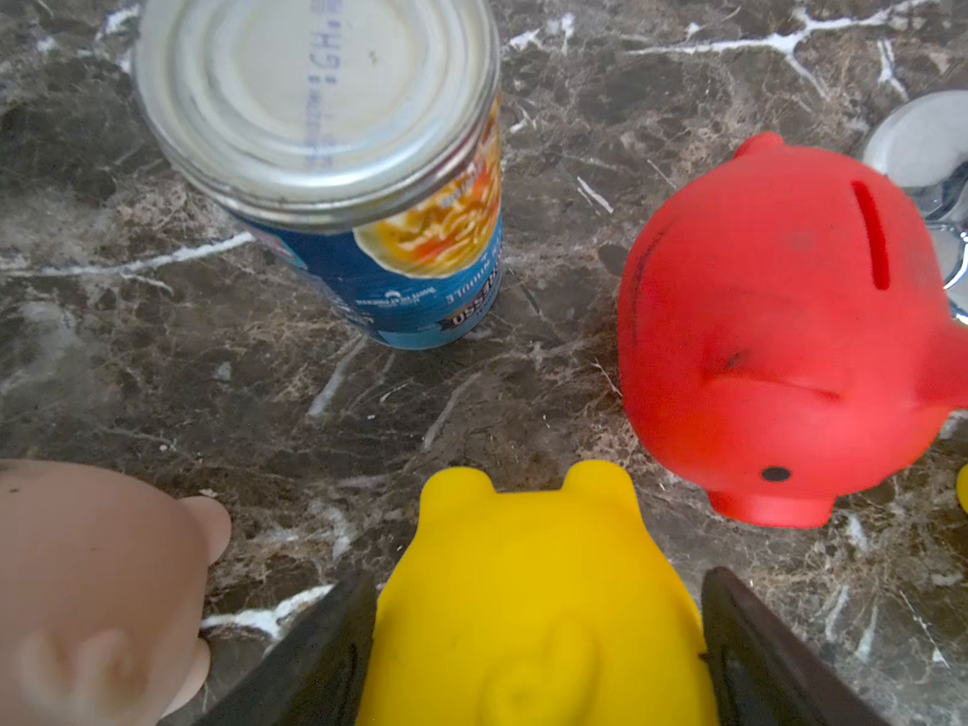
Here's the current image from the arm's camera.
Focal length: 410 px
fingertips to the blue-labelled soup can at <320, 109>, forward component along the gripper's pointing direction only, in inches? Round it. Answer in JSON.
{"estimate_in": 2}
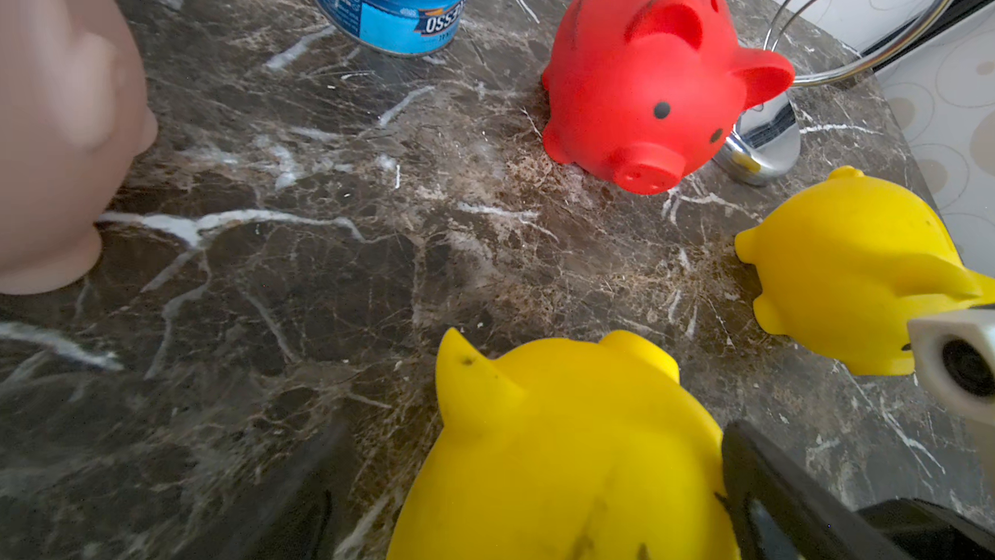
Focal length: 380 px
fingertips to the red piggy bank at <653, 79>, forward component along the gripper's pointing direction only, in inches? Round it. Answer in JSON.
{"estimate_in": 5}
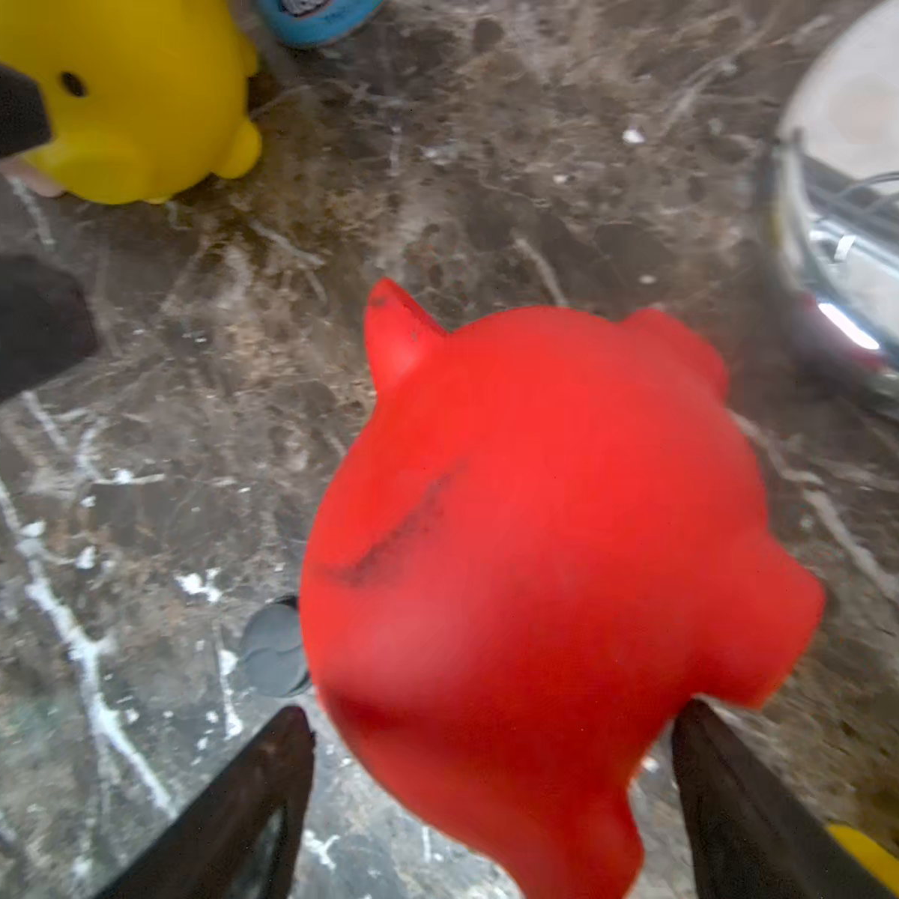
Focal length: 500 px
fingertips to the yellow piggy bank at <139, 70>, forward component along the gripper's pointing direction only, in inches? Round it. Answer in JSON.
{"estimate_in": 6}
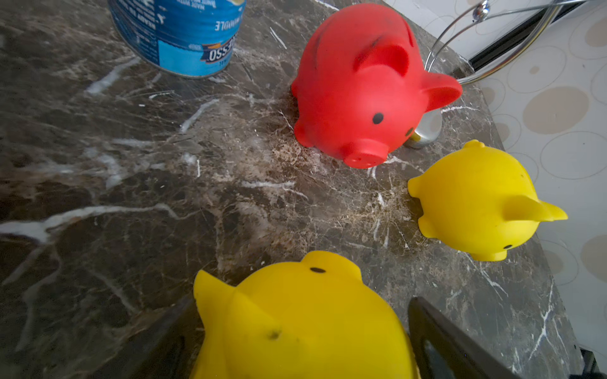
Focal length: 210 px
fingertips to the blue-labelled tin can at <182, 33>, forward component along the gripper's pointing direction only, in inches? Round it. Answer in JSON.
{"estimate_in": 4}
